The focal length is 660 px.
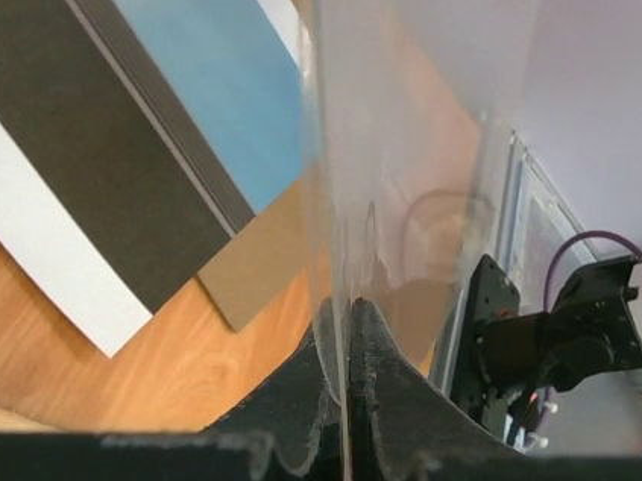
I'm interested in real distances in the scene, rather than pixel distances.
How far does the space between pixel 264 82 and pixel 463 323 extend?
263 mm

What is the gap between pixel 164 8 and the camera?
1.331ft

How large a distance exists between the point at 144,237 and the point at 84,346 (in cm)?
6.6

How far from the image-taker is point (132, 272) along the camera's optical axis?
0.339 m

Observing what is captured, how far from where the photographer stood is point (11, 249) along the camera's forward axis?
0.986 feet

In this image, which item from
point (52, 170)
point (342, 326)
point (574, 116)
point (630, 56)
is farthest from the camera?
point (574, 116)

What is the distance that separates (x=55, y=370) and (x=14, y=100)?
0.130 meters

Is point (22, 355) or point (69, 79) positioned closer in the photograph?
point (22, 355)

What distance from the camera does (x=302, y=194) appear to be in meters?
0.452

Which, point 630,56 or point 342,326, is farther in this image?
point 630,56

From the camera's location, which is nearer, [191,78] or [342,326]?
[342,326]

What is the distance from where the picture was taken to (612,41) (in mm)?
649

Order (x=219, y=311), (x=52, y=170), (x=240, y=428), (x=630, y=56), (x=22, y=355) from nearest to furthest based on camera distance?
(x=240, y=428) → (x=22, y=355) → (x=52, y=170) → (x=219, y=311) → (x=630, y=56)

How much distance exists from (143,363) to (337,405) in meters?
0.268

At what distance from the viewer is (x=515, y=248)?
675 mm

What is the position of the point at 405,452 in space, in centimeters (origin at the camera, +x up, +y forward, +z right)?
(-2.3, 6.9, 0.9)

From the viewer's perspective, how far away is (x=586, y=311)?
0.477m

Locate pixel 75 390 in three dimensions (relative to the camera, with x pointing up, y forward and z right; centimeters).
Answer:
(-6.9, 30.8, -11.3)

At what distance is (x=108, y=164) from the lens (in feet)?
1.140

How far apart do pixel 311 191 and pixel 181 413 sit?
178mm

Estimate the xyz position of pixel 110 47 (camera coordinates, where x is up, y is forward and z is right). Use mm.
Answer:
(107, 367, -116)

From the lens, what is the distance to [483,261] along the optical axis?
0.611 meters

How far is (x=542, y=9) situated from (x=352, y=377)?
0.645 metres
